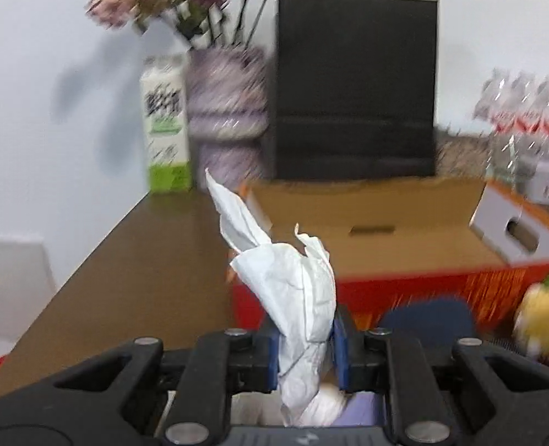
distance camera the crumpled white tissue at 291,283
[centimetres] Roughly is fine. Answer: 13
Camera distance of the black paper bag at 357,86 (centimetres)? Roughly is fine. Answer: 60
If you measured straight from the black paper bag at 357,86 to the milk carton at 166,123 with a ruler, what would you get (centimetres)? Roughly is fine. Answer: 32
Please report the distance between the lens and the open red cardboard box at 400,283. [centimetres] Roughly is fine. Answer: 29
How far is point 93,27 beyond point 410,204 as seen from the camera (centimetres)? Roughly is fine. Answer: 18
